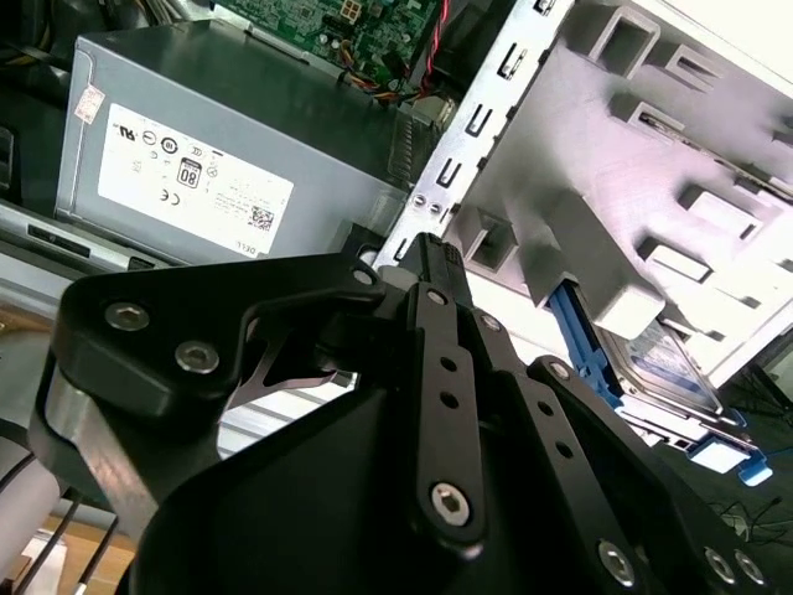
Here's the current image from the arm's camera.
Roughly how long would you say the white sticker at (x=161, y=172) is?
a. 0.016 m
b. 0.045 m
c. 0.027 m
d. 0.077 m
d.
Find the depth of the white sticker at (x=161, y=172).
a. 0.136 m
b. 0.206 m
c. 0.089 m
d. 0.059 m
b.
